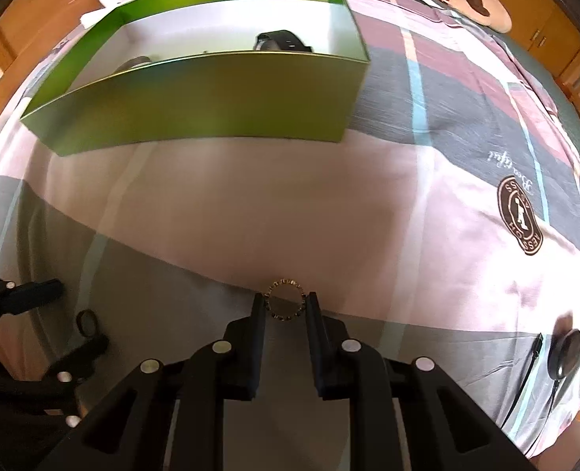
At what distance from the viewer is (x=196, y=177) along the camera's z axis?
15.0cm

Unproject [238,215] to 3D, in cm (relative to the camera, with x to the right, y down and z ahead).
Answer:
(-3.1, -1.2, 14.4)

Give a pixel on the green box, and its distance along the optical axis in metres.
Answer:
(195, 95), 0.118 metres

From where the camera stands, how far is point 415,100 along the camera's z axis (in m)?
0.182

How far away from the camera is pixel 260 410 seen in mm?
111

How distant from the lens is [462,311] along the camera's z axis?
0.426 feet

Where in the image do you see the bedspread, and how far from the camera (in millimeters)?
[330, 218], 144 millimeters

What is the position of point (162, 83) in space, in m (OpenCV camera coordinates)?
(-0.071, -0.086, 0.104)

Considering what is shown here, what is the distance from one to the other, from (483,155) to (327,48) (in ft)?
0.619

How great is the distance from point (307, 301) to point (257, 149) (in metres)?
0.104

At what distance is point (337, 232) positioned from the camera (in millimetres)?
142

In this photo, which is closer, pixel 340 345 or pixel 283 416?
pixel 340 345

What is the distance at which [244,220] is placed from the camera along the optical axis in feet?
0.469

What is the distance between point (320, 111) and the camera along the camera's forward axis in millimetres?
133

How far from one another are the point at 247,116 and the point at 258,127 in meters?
0.013

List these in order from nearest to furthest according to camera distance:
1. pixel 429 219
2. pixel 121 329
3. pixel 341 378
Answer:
pixel 341 378 < pixel 121 329 < pixel 429 219

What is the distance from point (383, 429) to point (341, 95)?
0.147 m

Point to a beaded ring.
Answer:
[284,299]

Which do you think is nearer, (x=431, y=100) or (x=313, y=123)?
(x=313, y=123)

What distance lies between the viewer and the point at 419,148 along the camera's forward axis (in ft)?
0.532
